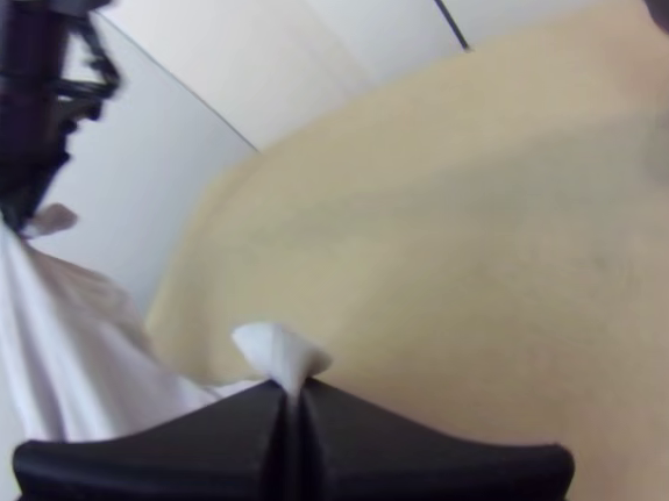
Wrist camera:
How far back from the lens is the spot at (219, 92) (cm)? Reply in plain English.
About 96.4 centimeters.

Camera distance of the spot at (12, 299) (cm)? Reply in plain English.
Roughly 22.4 centimeters from the viewpoint.

Say whether the spot at (599, 135) sits closer to the lens than the spot at (559, 437) does.
no

Camera-to-spot at (199, 266) range (cm)? Reply in plain English.
About 50.4 centimeters from the camera.

What's the depth to the spot at (618, 342) (cm)? Reply in plain English.
It's roughly 16.8 centimeters from the lens.

does the camera sit more than 260 centimeters from the spot at (293, 62)
no

What's the length of the vector from the spot at (618, 342) to the spot at (559, 437) (cm)? Reply in plain English.
Around 5.8 centimeters, point to point.

